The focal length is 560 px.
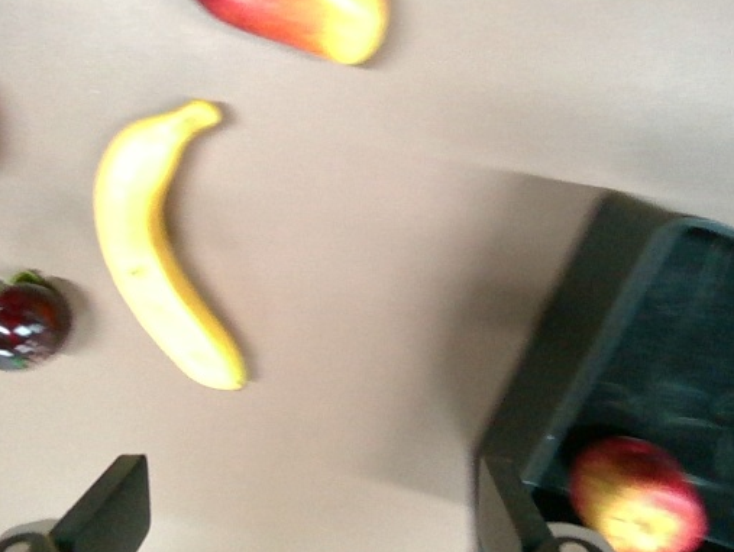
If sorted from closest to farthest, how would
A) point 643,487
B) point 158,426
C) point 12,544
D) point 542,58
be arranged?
point 12,544
point 542,58
point 643,487
point 158,426

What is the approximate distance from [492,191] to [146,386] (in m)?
0.29

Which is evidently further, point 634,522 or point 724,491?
point 724,491

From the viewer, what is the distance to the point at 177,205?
0.36m

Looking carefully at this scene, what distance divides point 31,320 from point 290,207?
0.18 m

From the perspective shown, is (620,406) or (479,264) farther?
(620,406)

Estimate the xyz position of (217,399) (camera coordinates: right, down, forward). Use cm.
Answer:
(-11.2, 9.2, 41.7)

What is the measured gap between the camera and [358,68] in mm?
328

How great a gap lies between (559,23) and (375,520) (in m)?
0.38

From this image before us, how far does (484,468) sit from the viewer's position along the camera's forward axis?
0.480ft

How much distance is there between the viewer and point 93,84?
1.110 feet

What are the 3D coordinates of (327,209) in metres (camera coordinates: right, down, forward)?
(-0.025, -0.043, 0.360)

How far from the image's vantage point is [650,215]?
10.88 inches

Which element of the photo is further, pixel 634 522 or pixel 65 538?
pixel 634 522

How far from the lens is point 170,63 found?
13.06 inches

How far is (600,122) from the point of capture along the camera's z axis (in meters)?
0.33

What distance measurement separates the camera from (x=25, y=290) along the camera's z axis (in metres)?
0.36

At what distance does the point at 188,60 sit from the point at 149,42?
2.5 centimetres

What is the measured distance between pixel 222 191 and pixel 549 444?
0.806 ft

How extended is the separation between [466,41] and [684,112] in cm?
13.3

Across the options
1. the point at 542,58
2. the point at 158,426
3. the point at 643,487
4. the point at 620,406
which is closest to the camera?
the point at 542,58

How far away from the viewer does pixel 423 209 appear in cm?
35.6

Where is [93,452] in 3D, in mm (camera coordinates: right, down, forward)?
(-220, 142, 441)
